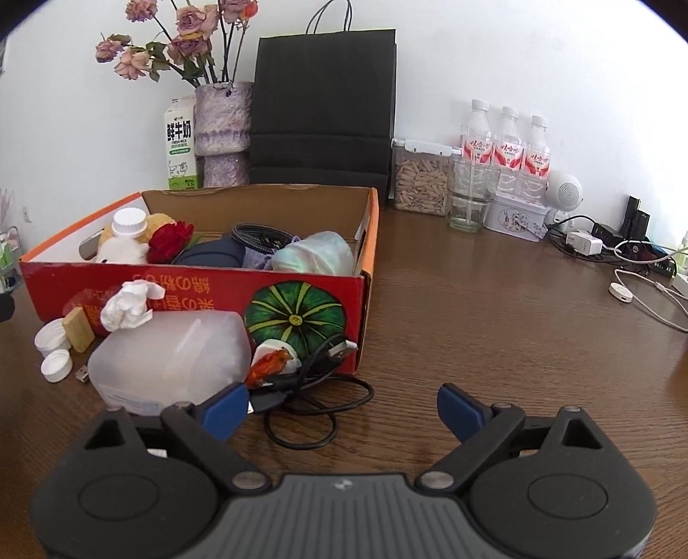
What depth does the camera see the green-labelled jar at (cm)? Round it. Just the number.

not in view

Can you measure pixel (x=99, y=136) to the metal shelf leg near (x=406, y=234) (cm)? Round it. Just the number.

no metal shelf leg visible

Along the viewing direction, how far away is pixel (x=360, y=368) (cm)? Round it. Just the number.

21

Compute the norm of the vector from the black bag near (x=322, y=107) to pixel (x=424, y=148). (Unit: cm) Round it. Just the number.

18

